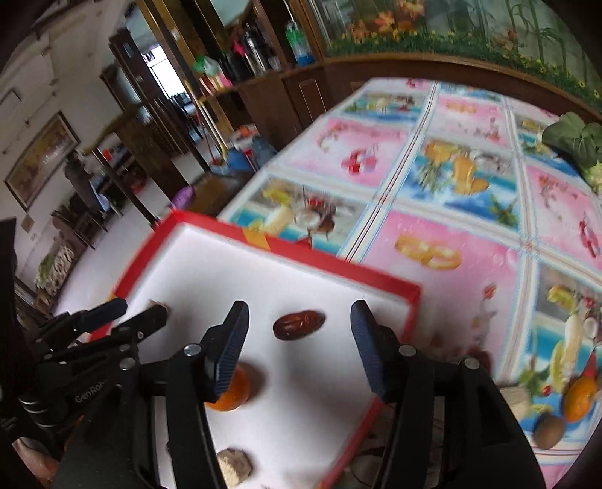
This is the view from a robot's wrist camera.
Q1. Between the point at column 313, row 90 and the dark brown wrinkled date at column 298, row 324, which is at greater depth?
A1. point at column 313, row 90

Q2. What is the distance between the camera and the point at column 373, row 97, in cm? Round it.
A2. 34

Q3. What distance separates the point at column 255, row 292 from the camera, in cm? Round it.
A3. 17

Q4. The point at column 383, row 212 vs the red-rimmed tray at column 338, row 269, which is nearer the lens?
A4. red-rimmed tray at column 338, row 269

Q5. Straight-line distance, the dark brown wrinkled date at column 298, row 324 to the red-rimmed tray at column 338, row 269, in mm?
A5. 43

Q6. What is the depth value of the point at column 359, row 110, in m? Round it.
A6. 0.32

